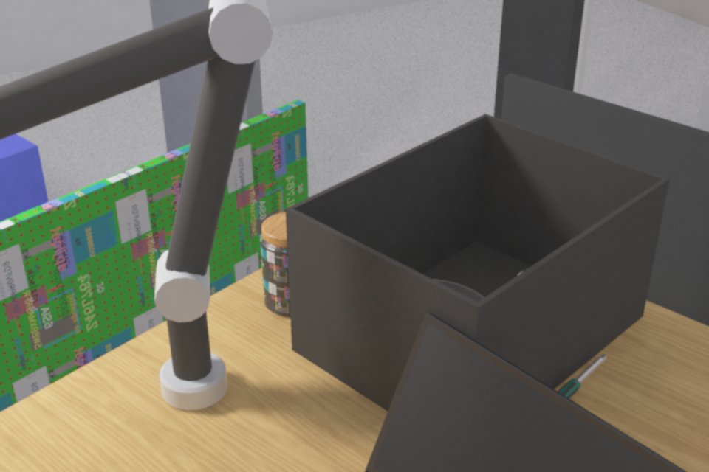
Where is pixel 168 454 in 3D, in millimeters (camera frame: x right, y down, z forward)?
(-219, 257, 1108)

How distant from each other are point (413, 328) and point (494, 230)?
0.44 metres

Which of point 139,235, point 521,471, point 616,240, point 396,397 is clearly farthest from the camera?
point 139,235

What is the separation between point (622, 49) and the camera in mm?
4620

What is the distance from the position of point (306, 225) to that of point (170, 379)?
10.11 inches

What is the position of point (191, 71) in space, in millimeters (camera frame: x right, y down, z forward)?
(-479, -483, 2779)

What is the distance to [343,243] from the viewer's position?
3.624 ft

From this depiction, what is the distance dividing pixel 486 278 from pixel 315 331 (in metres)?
0.33

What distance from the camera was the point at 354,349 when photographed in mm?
1171

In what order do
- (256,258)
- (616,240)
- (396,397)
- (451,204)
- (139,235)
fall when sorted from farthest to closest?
(256,258) → (139,235) → (451,204) → (616,240) → (396,397)

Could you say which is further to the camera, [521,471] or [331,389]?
[331,389]

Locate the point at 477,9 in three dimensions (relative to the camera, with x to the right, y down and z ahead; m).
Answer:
(0.670, -1.233, 5.148)

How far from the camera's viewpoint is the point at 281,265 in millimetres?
1290

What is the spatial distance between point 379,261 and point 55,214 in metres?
0.59

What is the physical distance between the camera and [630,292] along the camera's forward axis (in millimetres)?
1272

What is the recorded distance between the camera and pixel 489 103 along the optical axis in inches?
159.50

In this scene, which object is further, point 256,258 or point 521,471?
point 256,258

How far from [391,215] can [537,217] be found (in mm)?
235

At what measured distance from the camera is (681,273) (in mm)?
1711

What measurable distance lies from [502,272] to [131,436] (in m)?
0.60

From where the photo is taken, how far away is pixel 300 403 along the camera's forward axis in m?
1.18

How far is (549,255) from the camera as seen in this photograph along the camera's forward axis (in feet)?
3.51
